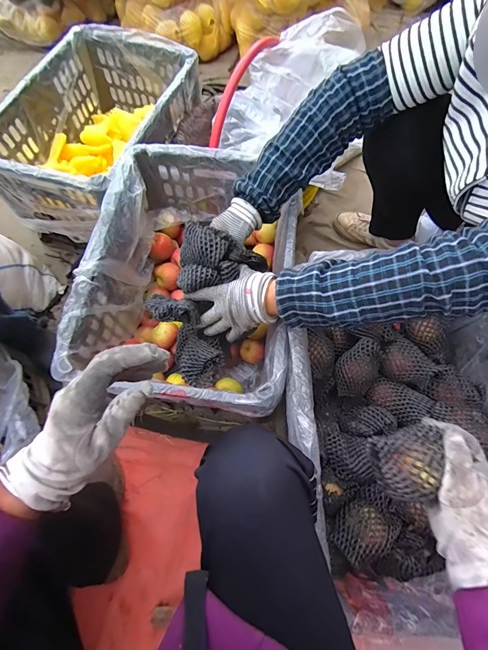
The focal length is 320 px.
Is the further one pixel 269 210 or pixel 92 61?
pixel 92 61

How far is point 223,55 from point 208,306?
50.00 inches

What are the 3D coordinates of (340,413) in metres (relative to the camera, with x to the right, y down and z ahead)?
(0.179, 0.165, 0.603)

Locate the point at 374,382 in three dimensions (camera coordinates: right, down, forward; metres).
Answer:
(0.238, 0.104, 0.592)

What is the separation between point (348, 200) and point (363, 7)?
82.0cm

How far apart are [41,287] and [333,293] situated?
808 mm

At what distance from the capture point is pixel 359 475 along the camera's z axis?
489 millimetres

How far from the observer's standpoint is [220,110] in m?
0.644

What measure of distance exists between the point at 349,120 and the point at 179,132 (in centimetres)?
48.6

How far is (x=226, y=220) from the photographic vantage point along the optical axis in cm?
53.5

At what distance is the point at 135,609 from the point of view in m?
0.608

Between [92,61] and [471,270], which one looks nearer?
[471,270]

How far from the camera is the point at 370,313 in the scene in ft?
1.279

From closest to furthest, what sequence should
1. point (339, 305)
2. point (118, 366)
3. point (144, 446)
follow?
1. point (118, 366)
2. point (339, 305)
3. point (144, 446)

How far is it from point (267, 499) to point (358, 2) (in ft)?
5.366

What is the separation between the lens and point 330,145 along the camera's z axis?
530 mm

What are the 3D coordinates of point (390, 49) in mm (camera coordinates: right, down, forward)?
(212, -398, 470)

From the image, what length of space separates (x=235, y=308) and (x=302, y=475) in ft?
0.789

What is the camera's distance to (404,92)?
489 mm

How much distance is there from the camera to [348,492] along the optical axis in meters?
0.488

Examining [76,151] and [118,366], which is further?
[76,151]

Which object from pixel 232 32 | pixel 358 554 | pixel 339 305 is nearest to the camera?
pixel 339 305

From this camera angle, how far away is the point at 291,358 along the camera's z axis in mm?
495
